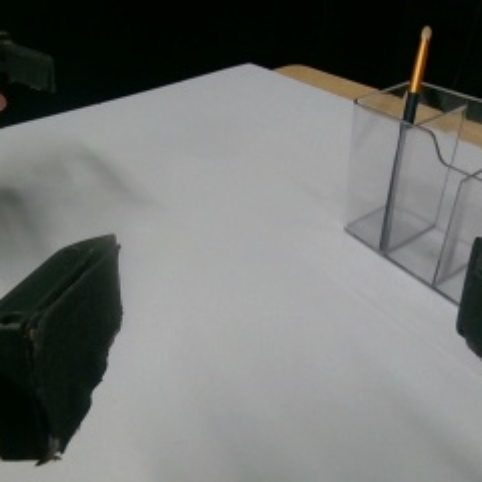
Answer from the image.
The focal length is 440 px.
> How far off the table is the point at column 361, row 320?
0.0 centimeters
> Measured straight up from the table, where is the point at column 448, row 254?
3.3 centimeters
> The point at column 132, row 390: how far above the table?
0.0 centimeters
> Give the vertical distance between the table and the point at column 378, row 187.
5.2 centimeters
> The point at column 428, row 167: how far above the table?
8.1 centimeters
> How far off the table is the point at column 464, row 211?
6.6 centimeters
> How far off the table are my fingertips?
13.1 centimeters
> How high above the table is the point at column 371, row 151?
7.5 centimeters
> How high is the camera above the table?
20.6 centimeters
